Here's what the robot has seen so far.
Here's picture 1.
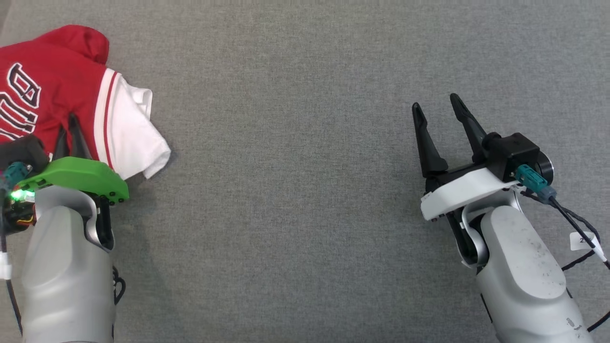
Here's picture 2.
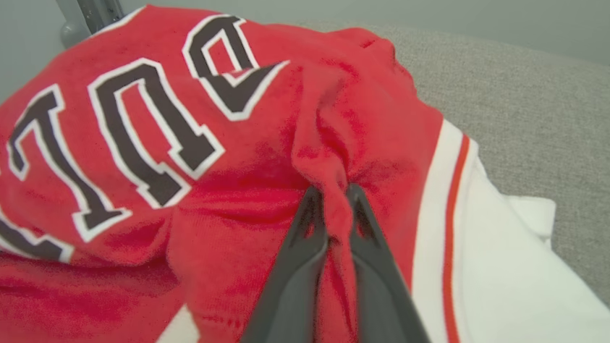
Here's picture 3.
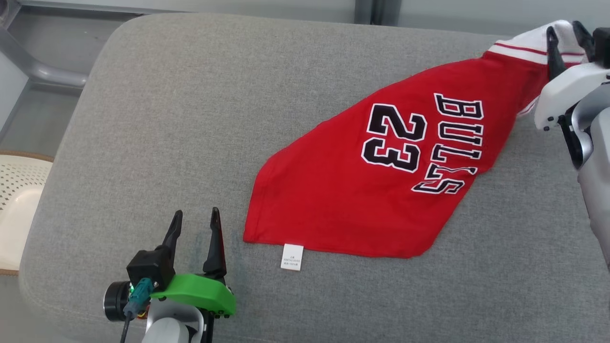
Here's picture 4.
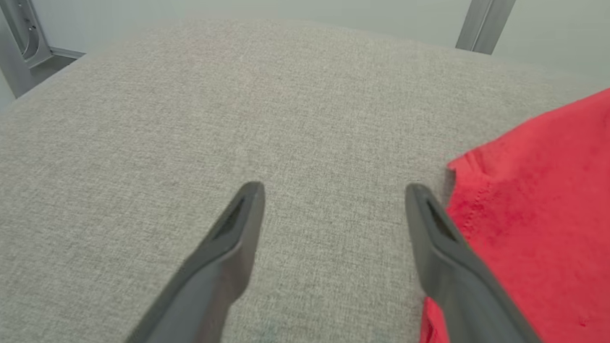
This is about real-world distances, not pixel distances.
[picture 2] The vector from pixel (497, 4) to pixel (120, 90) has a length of fifty-four centimetres.
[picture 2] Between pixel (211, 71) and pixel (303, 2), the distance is fifty-four centimetres.
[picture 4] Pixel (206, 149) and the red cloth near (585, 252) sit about twenty-two centimetres from each other.
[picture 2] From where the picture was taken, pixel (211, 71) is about fourteen centimetres away.
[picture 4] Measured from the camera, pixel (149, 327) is six centimetres away.
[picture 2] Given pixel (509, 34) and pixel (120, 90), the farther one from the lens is pixel (509, 34).
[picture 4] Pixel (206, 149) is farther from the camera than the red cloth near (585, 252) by five centimetres.
